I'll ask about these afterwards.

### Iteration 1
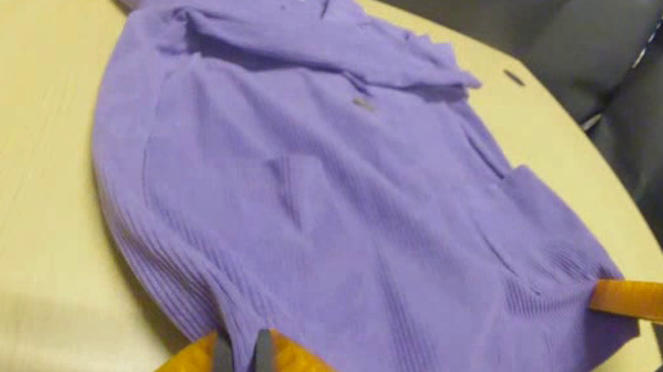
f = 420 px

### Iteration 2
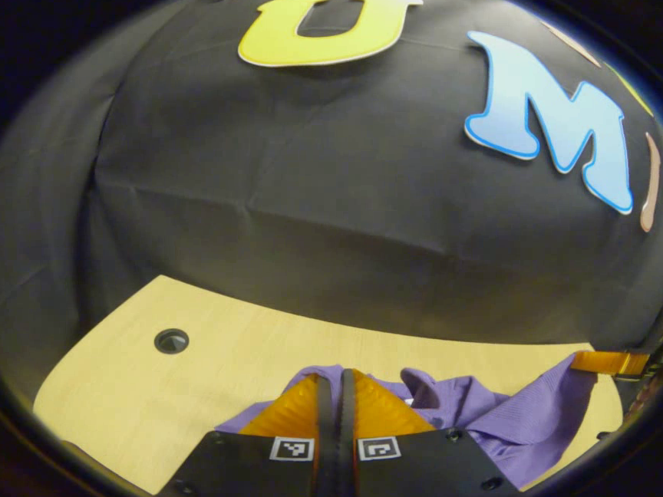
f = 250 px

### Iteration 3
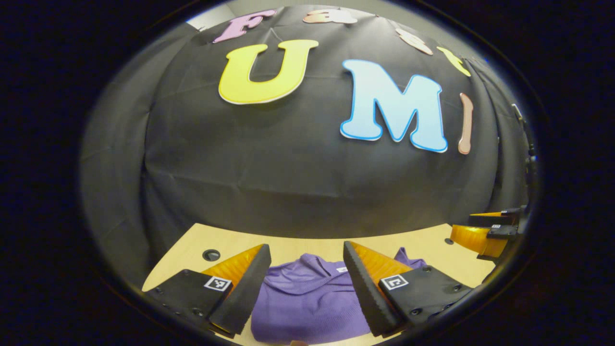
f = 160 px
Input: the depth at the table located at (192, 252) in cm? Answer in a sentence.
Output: From the viewpoint of this photo, the table located at (192, 252) is 30.5 centimetres away.
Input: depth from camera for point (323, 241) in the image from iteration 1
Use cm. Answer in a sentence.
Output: The camera sees point (323, 241) in the image from iteration 1 at a depth of 23.5 centimetres.
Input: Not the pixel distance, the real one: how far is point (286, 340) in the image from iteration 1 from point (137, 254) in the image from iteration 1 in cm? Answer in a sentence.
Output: The distance separating point (286, 340) in the image from iteration 1 and point (137, 254) in the image from iteration 1 is roughly 8.3 centimetres.
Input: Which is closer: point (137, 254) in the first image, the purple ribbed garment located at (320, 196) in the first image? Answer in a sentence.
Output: Weighing point (137, 254) in the first image against the purple ribbed garment located at (320, 196) in the first image for camera distance, the nearer is point (137, 254) in the first image.
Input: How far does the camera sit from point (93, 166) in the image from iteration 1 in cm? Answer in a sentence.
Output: The distance between the lens and point (93, 166) in the image from iteration 1 is 20.5 centimetres.
